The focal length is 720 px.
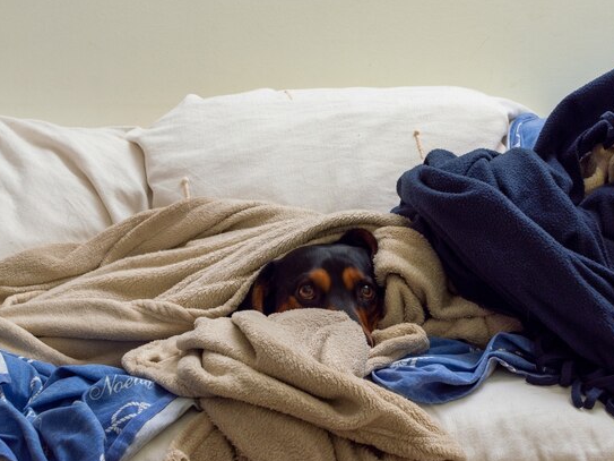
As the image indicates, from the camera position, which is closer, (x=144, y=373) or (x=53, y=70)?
(x=144, y=373)

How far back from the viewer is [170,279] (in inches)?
52.5

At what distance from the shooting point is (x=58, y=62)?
6.07 ft

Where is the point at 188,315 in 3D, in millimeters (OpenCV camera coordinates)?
(-197, 141, 1200)

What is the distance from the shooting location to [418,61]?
194cm

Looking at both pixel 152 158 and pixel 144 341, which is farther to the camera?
pixel 152 158

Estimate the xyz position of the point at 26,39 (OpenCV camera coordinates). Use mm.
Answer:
(-706, -481, 1828)

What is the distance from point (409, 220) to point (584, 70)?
97cm

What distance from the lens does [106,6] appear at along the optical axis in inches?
72.0

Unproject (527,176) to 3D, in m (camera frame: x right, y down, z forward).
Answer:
(0.36, -0.09, 1.16)

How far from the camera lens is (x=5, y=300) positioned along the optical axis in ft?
4.47

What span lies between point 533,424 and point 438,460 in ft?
0.51

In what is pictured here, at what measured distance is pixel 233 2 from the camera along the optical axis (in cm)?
186

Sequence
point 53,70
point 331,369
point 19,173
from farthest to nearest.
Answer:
1. point 53,70
2. point 19,173
3. point 331,369

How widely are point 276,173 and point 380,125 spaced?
259 mm

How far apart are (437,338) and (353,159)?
1.81 feet

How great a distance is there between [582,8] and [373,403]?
1.51 m

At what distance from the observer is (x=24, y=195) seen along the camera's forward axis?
1.54m

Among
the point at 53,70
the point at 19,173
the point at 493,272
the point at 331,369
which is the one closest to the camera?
the point at 331,369

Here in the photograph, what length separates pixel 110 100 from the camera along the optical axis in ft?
6.20

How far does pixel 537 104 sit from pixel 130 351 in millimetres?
1367

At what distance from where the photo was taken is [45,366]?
1.10m

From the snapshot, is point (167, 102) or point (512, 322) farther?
point (167, 102)
